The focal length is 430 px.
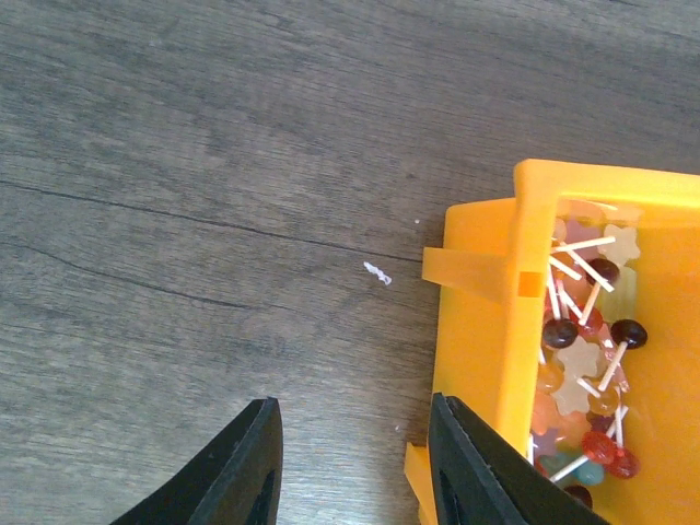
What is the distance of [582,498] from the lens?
20.0 centimetres

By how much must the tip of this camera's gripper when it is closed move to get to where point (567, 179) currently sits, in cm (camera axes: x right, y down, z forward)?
(5.7, -5.8, 2.0)

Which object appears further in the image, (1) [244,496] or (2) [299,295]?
(2) [299,295]

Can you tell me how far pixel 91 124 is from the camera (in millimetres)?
167

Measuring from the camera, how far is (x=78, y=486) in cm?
17.5

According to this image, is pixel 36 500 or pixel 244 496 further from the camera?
pixel 36 500

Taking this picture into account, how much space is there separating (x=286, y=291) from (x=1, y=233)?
111mm

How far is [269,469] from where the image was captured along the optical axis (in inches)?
3.32

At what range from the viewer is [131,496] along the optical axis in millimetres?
179

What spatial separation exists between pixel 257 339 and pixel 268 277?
0.027 m

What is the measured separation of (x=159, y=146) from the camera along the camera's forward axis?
0.562 ft

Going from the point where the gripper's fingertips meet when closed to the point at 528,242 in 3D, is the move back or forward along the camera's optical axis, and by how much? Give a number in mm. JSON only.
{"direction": "forward", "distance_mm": 19}

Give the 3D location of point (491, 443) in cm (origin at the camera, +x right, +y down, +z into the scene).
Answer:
(2.2, 2.8, 6.8)

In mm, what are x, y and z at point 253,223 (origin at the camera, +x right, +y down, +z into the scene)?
(-42, -18, 180)

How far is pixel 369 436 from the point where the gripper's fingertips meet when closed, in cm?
10.9

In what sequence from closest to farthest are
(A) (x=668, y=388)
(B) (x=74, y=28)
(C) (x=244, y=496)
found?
(C) (x=244, y=496), (B) (x=74, y=28), (A) (x=668, y=388)

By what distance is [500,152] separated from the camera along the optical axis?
0.197 metres

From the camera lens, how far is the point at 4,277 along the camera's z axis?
165 millimetres

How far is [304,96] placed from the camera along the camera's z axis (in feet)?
0.591

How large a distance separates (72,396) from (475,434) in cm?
17.0

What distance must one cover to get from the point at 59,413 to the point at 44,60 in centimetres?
13.9

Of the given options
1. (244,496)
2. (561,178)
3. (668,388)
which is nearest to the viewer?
(244,496)

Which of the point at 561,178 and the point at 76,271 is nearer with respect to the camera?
the point at 561,178

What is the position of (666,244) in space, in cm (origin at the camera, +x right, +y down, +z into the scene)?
(13.8, -1.0, 18.7)

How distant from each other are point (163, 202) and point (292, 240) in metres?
0.054

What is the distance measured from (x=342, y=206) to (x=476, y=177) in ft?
0.207

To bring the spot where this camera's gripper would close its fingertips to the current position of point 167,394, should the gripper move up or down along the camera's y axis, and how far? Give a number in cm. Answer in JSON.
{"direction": "down", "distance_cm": 1.9}
